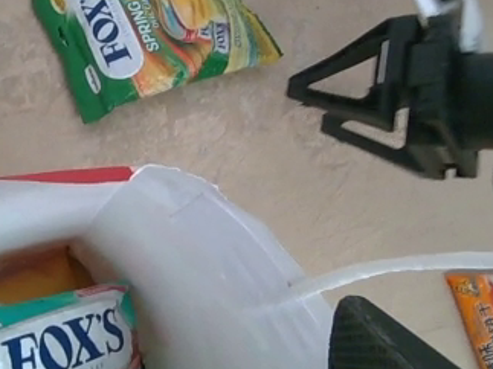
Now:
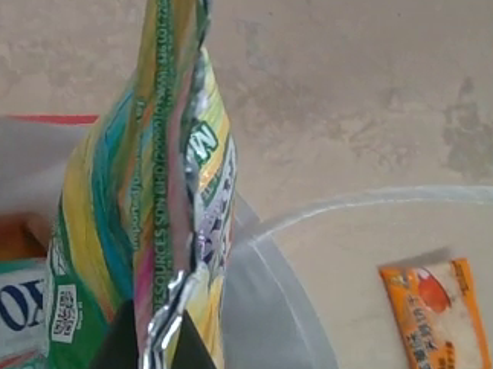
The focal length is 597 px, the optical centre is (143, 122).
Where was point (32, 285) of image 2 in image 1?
[76, 323]
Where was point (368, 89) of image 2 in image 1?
hidden
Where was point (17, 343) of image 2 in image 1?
out of view
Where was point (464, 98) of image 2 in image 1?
out of view
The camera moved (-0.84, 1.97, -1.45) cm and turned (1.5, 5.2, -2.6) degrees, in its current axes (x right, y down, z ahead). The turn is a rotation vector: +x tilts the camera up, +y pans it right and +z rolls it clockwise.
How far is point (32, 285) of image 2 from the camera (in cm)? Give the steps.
In image 1: (76, 323)
Lens distortion: small
Corrected for the turn = (76, 323) rotated by (-1.5, -5.2, 2.6) degrees = (10, 339)
Parallax in y = 339 - 285 = 54 px
Pixels from centre = 339 - 122 = 217 px
Depth = (focal length * move down - pixels from centre * move ahead) / parallax = (597 * 1.97 - 217 * (-1.45)) / 54 = (1176.09 - (-314.65)) / 54 = 1490.74 / 54 = 27.6 cm
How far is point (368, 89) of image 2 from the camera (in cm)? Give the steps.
In image 1: hidden, so can't triangulate
Depth ≈ 56.7 cm
